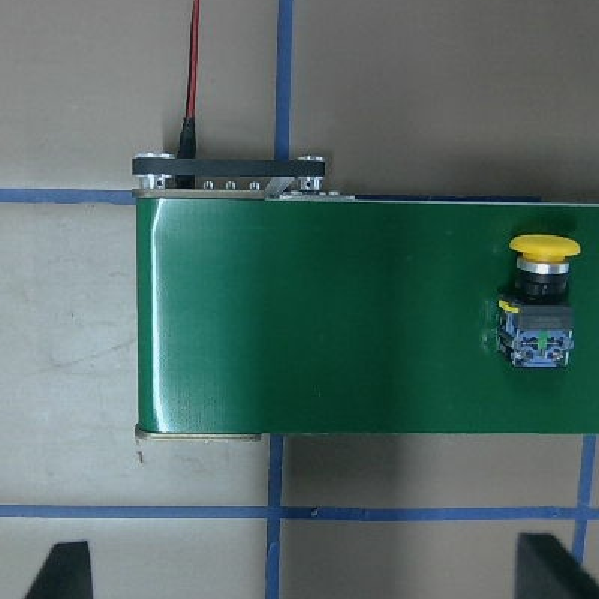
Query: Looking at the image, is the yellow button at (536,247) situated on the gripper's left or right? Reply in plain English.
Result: Should be right.
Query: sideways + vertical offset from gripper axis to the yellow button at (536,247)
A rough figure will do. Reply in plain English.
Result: The gripper should go 16 centimeters to the right and 6 centimeters up.
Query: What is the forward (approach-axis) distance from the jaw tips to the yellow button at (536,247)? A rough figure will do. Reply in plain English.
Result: 27 centimeters from the fingertips.
